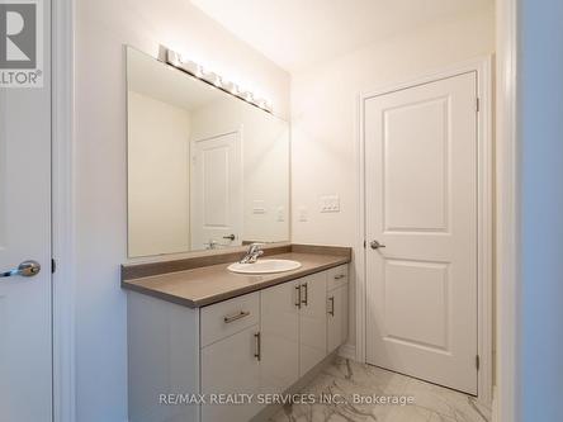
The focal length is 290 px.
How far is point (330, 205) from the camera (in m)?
2.381
